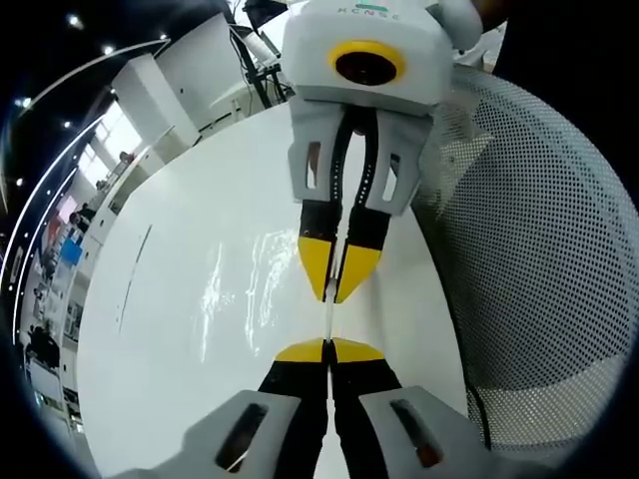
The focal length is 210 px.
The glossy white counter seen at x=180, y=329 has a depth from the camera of 230 millimetres.
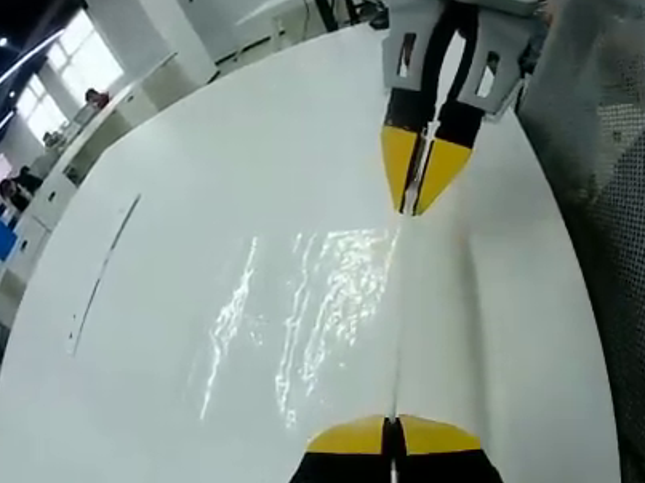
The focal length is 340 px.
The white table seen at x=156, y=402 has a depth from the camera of 260 millimetres.
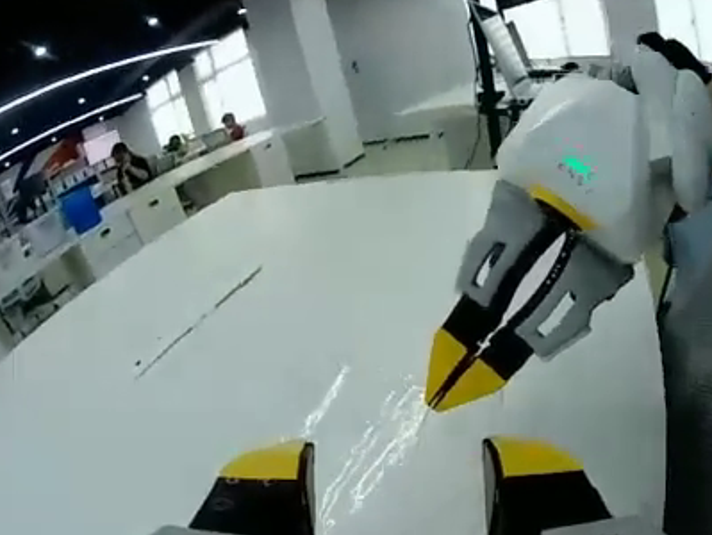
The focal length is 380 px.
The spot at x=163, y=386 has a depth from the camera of 423 millimetres.
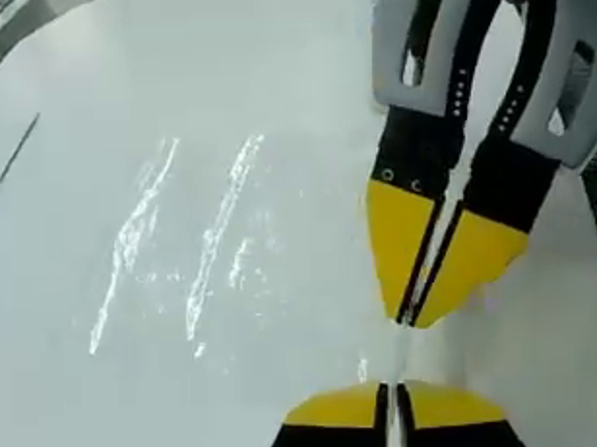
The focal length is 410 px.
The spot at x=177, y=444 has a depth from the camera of 186 millimetres.
